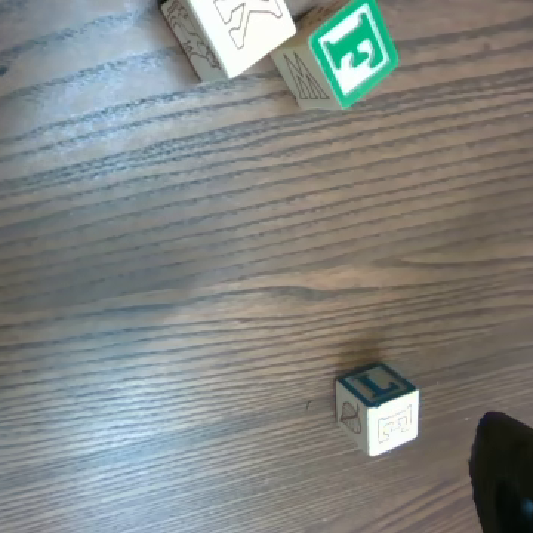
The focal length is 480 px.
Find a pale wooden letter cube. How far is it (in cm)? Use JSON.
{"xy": [378, 399], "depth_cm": 23.5}
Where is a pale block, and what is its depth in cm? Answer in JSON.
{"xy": [338, 58], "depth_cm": 16.8}
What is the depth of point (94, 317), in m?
0.197
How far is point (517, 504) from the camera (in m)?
0.077
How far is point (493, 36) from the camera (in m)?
0.226
